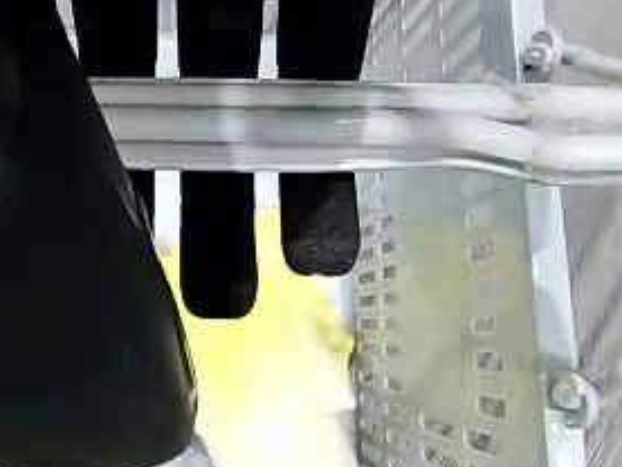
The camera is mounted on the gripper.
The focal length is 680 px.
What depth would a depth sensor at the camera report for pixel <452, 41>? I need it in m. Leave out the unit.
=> 0.293
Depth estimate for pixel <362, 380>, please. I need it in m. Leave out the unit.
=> 0.385
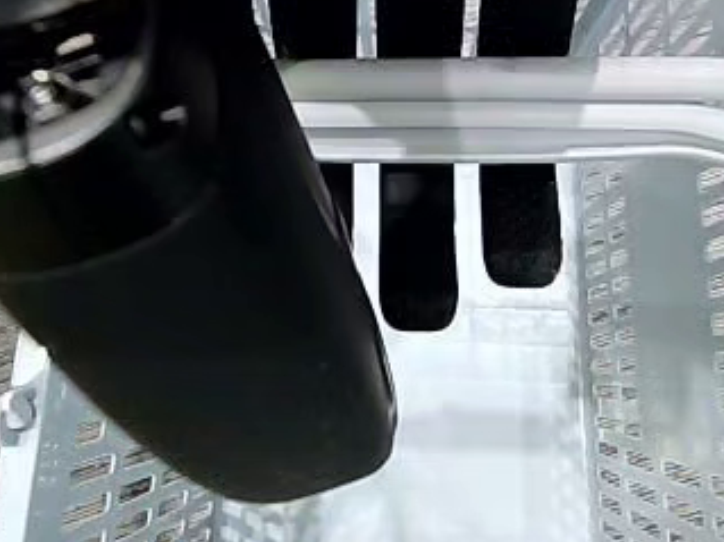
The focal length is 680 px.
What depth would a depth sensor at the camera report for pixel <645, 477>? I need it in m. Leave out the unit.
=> 0.342
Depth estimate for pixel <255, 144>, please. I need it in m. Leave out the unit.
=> 0.062
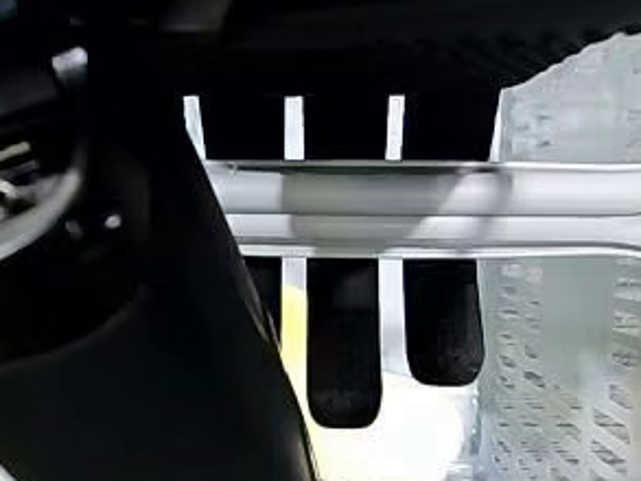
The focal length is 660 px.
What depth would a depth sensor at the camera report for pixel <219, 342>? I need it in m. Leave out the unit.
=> 0.068
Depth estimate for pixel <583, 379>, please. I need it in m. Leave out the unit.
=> 0.319
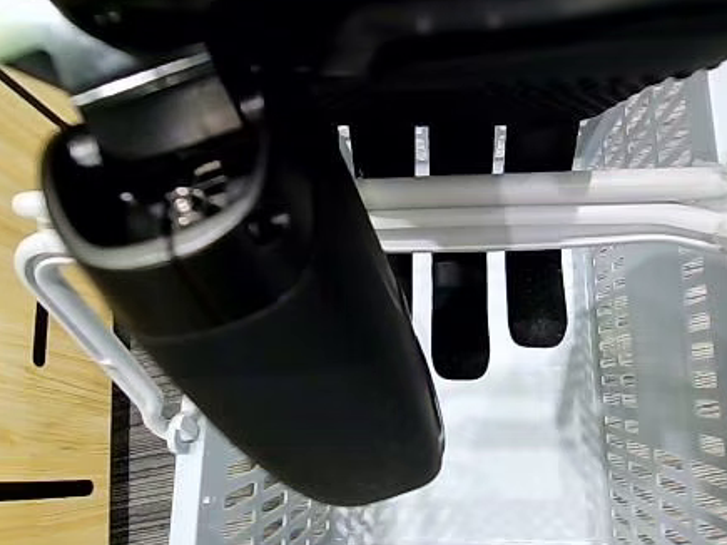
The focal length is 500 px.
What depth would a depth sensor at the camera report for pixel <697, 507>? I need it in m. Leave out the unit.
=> 0.234
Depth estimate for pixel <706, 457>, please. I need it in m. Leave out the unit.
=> 0.192
